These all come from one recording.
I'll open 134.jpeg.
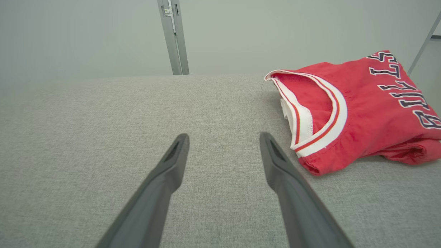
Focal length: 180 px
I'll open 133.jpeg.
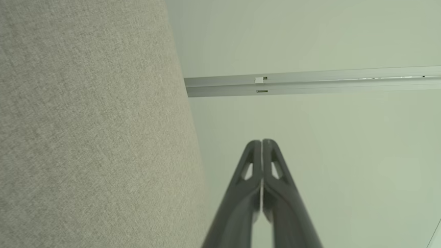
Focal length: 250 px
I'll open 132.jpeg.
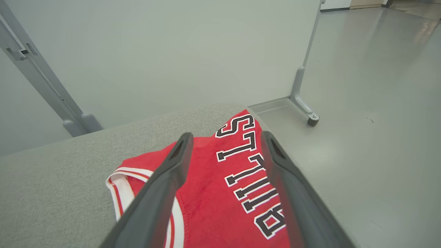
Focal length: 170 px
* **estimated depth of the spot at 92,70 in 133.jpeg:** 21.4 centimeters
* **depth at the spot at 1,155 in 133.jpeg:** 14.8 centimeters
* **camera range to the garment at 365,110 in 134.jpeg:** 21.0 centimeters
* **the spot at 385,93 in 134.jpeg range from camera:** 22.4 centimeters
